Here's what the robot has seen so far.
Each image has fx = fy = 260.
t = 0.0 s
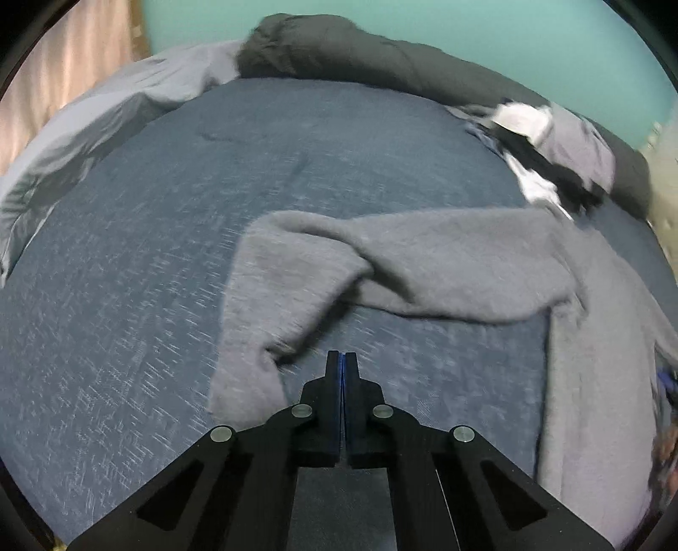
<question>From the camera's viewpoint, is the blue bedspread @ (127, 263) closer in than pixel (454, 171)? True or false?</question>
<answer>True.</answer>
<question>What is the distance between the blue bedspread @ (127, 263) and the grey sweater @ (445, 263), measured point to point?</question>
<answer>31.7 cm.</answer>
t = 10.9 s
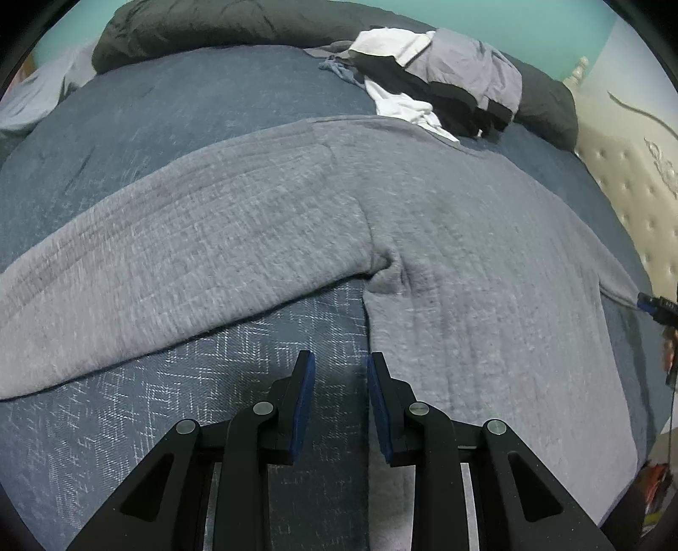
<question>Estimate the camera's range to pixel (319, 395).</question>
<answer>14.6 cm.</answer>
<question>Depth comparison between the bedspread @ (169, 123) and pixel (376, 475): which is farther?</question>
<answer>The bedspread @ (169, 123).</answer>
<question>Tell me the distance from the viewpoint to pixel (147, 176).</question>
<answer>15.9 cm.</answer>
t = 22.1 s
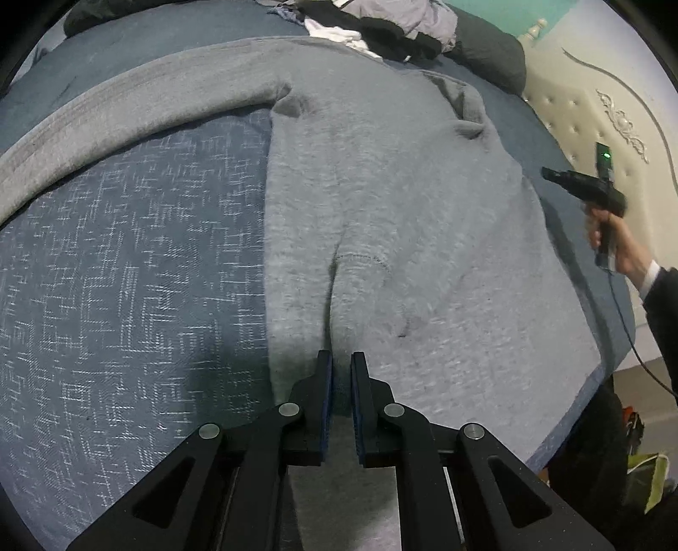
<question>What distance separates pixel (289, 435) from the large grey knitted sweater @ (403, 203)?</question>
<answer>19.1 cm.</answer>
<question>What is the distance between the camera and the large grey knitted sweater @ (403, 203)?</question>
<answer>20.6 cm.</answer>
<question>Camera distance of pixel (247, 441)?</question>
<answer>6.6 cm.</answer>
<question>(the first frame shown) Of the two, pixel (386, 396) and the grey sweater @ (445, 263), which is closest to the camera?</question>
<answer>Pixel (386, 396).</answer>
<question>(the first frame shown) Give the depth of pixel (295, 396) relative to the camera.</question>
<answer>17.0 cm.</answer>
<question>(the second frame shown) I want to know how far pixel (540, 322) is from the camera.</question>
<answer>21.2 cm.</answer>
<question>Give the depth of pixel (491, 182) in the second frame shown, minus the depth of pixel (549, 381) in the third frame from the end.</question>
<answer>11.1 cm.</answer>
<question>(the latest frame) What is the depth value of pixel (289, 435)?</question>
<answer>7.0 cm.</answer>
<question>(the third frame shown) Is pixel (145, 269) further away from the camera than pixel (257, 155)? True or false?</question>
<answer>False.</answer>
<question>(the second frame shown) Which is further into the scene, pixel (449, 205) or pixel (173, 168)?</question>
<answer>Pixel (449, 205).</answer>
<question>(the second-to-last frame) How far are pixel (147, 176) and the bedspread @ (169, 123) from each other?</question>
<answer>15.6 cm.</answer>
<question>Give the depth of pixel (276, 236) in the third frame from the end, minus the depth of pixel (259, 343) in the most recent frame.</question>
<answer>6.8 cm.</answer>
